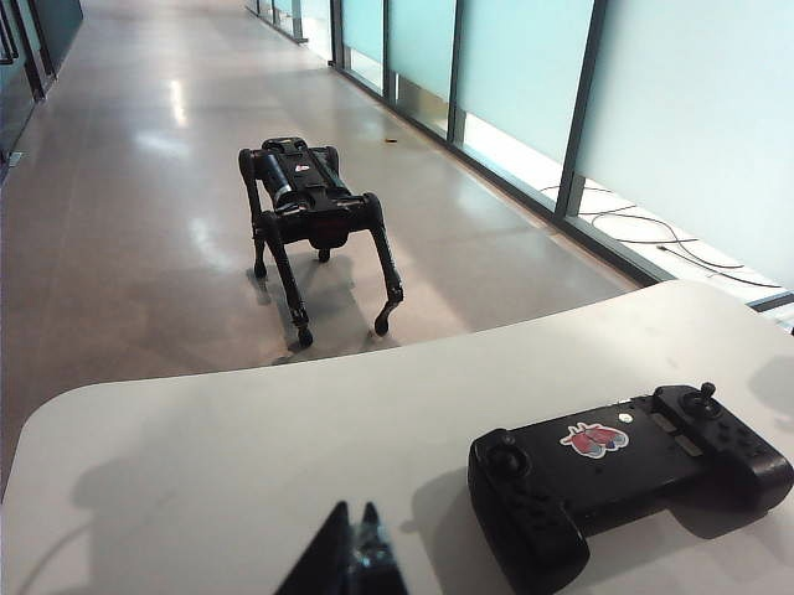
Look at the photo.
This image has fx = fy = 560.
What lateral correction lines the TCP up with the red sticker at (591, 440)?
right: 14.6 centimetres
How far is the fingertip position from the controller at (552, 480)?
approximately 32.6 centimetres
What's the along-axis gap between the gripper tips and the red sticker at (591, 440)?
approximately 26.0 centimetres
